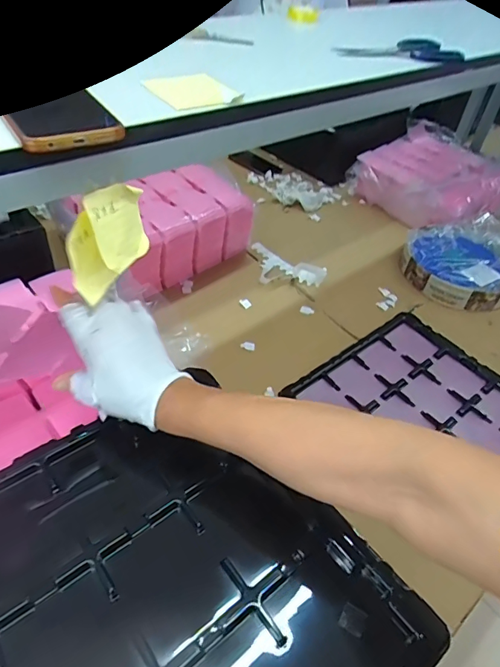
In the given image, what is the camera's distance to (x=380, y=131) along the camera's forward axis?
40.42 inches

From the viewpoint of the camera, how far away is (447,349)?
33.82 inches

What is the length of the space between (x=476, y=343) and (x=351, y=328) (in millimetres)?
269

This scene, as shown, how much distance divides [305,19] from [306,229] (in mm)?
527

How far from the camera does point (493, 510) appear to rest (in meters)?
0.251

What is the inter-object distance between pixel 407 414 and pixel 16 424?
0.603 m

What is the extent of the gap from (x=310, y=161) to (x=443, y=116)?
1.032 ft

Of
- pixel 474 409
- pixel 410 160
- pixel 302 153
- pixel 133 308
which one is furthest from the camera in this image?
pixel 302 153

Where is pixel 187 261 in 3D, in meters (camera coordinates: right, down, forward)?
(-0.123, -0.141, 0.900)

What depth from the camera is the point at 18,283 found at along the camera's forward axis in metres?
0.693

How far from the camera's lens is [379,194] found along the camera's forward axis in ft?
3.453

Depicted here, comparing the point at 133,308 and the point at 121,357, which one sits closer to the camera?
the point at 121,357

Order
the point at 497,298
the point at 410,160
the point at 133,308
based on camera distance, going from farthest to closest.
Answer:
the point at 410,160 → the point at 497,298 → the point at 133,308

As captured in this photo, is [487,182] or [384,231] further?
[384,231]

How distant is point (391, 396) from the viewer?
0.800m

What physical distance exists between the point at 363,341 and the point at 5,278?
61.7 cm

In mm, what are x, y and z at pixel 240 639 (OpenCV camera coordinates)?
(-7, 232, 347)

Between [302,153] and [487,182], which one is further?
[302,153]

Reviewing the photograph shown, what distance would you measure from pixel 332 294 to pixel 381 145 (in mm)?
406

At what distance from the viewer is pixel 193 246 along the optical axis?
2.898ft

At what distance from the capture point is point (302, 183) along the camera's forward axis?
1.134 metres

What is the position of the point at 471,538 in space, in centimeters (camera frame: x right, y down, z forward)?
(12.3, 11.3, 25.3)

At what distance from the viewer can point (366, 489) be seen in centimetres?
30.9
